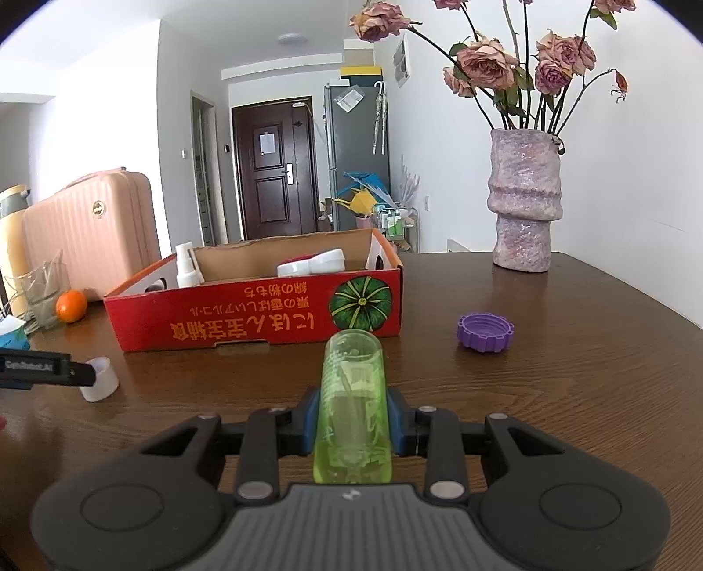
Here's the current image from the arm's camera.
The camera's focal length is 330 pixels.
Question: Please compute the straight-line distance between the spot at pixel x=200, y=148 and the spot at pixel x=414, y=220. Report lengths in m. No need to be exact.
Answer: 2.8 m.

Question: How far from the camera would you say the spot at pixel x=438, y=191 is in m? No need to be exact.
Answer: 1.5 m.

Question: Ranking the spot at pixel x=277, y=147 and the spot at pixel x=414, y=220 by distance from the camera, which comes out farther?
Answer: The spot at pixel x=277, y=147.

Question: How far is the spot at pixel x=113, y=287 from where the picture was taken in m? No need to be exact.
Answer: 0.5 m.

